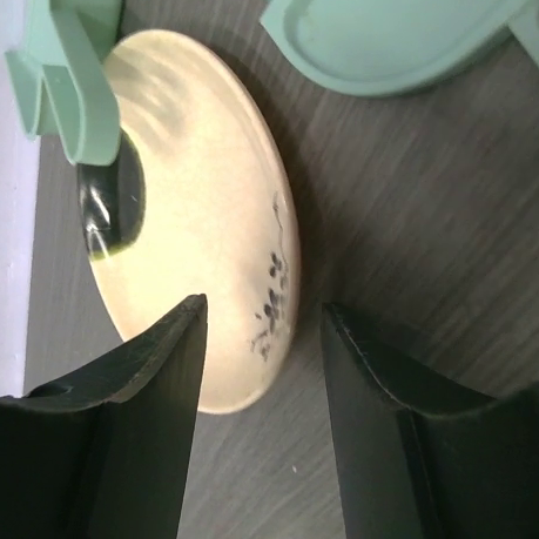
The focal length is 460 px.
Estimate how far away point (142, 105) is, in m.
0.194
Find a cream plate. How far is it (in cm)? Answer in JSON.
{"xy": [214, 233], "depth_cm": 18.5}
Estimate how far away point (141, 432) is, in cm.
7.7
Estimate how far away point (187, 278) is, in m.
0.206
